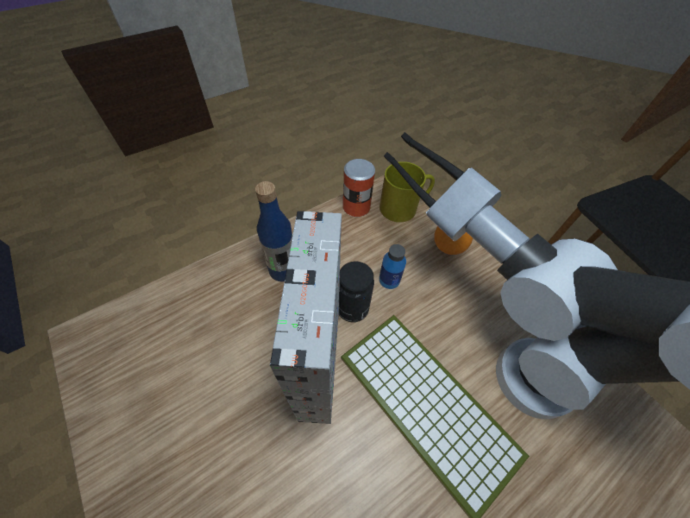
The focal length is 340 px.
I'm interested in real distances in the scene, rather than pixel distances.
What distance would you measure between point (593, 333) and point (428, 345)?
262mm

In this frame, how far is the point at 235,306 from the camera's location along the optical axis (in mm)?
662

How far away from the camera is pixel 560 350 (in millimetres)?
459

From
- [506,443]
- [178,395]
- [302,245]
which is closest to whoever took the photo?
[302,245]

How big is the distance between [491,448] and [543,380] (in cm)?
13.5

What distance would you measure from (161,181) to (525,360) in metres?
2.024

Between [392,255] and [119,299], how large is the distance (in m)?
0.535

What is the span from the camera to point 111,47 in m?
1.645

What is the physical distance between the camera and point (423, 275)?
71.4 centimetres

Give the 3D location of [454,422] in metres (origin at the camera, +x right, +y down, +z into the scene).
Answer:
(0.175, 0.261, 0.543)

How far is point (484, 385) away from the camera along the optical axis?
59.1 cm

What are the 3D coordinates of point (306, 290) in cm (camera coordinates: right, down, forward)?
(-3.9, 3.2, 34.5)

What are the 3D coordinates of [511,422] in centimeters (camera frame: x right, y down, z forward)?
(27.4, 26.8, 55.8)

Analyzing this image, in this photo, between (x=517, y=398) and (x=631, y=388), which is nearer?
(x=517, y=398)

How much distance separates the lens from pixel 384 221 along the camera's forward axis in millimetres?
795

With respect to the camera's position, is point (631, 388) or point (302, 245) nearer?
point (302, 245)

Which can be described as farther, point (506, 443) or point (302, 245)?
point (506, 443)

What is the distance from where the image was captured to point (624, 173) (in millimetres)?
2086

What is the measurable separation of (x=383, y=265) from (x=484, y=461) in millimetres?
350

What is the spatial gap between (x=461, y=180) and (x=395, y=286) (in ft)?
0.847

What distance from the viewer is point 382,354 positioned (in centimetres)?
59.9

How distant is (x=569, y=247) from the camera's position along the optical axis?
0.458 meters

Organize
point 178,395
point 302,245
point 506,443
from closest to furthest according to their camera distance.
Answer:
point 302,245, point 506,443, point 178,395
